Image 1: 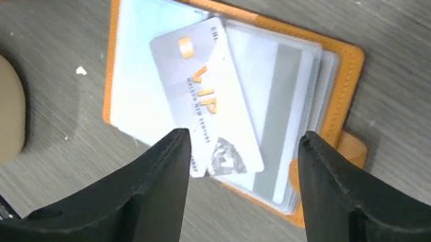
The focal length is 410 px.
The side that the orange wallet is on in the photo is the right.
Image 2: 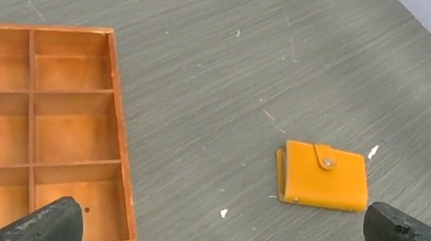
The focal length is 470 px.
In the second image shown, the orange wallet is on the right.
